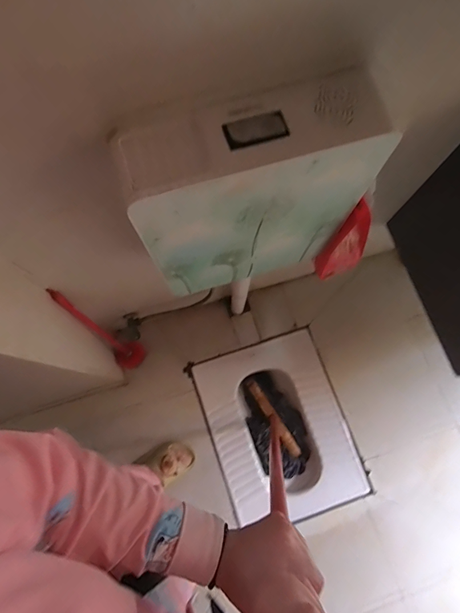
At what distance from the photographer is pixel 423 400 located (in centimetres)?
125.5

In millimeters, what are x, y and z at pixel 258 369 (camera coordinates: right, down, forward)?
(105, 230, 1322)

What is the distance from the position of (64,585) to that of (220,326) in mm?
1077

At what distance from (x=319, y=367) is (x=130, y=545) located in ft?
3.547

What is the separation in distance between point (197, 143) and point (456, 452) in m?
1.311

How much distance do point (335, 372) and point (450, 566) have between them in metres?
0.662

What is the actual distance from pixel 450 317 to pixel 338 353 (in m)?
0.453

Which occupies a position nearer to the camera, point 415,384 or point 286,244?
point 286,244

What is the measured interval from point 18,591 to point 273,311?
1.189 m

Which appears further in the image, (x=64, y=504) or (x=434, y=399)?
(x=434, y=399)

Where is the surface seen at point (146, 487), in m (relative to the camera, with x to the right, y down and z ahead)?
(-0.080, 0.174, 0.349)

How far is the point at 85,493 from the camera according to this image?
30.5 cm

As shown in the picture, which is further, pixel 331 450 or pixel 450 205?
pixel 331 450

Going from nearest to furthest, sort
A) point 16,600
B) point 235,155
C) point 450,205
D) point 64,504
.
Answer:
point 16,600 < point 64,504 < point 235,155 < point 450,205

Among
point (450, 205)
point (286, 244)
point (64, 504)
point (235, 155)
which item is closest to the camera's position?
point (64, 504)

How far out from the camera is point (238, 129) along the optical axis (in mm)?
452

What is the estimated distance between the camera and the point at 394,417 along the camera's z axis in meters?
1.253

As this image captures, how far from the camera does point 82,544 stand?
0.298 meters

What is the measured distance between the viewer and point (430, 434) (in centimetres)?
123.0

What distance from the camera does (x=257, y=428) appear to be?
1.305 metres

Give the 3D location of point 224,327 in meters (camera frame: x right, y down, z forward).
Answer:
(-0.021, 0.076, 1.291)

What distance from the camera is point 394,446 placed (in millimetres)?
1232

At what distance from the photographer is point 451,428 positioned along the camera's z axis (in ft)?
4.021
